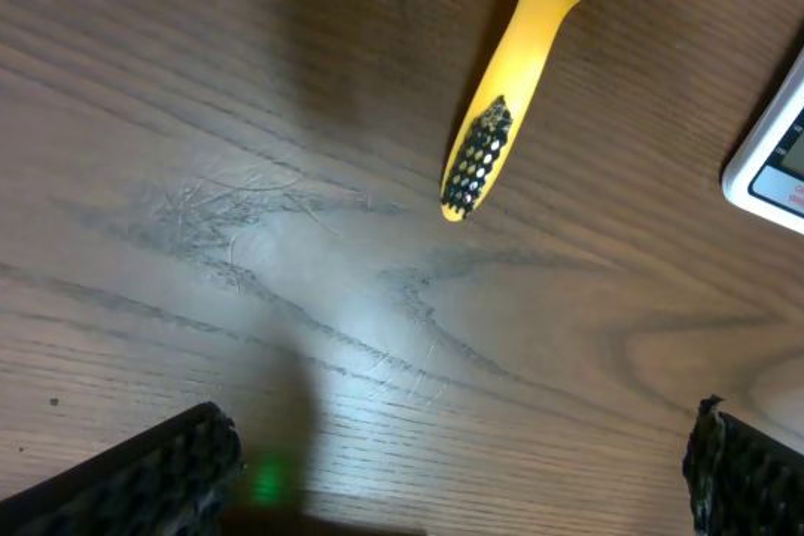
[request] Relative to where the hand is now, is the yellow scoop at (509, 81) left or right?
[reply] The answer is right.
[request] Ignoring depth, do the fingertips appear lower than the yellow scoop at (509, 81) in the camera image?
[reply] Yes.
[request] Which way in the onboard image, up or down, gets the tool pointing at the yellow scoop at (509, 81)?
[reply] Up, in its own frame.
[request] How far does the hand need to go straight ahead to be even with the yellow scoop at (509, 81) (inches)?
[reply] Looks like 4.3 in.
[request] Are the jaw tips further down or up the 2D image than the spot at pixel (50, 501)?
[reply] In the 2D image, the jaw tips appear further up.
